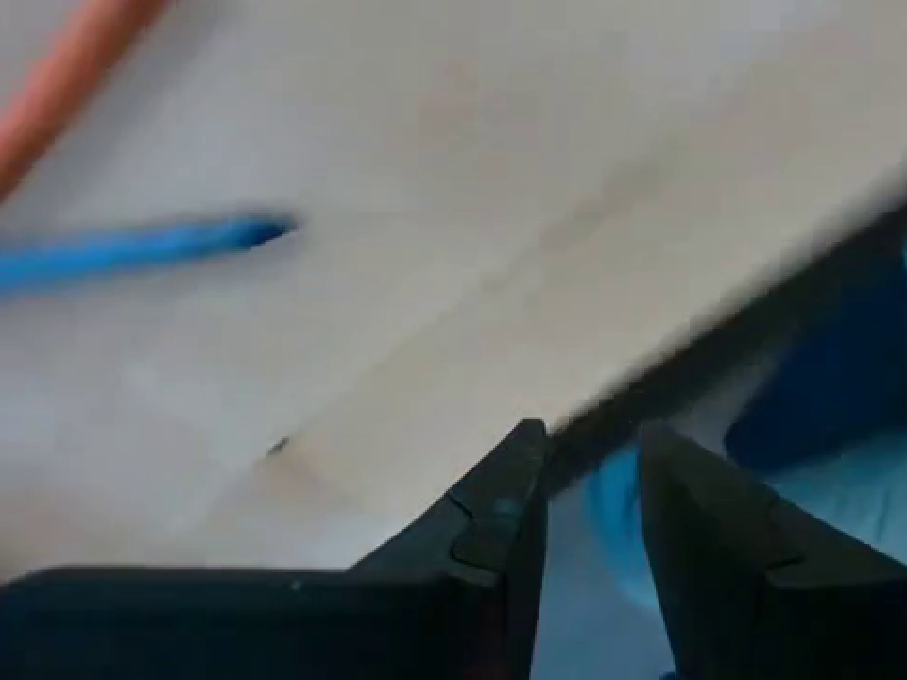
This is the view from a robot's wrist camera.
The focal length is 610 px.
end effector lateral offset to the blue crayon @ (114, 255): 4 in to the left
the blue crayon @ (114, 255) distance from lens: 6 in
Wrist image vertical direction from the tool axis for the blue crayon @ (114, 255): up
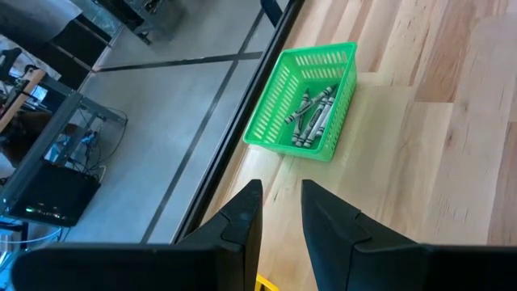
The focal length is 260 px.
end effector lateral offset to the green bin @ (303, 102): 2 in to the right
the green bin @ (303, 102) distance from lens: 15 in
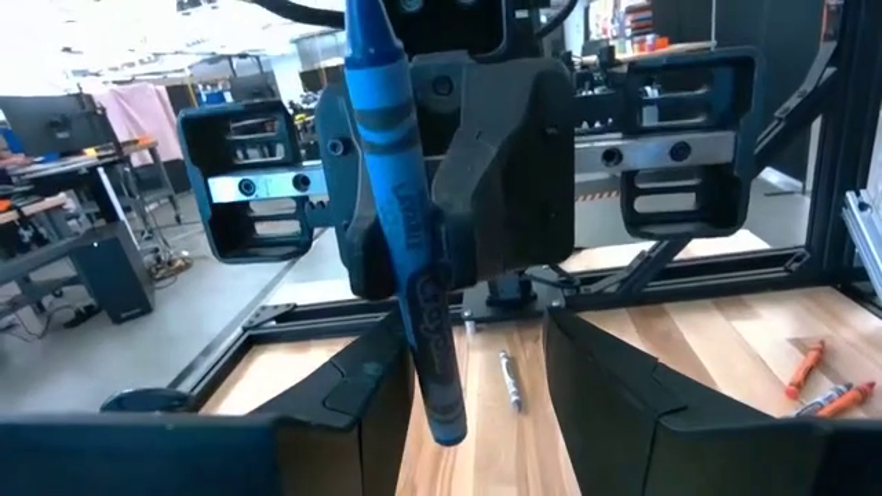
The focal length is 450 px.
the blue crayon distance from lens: 3 in
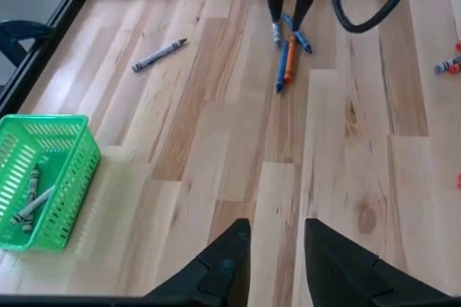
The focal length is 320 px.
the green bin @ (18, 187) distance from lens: 15 in
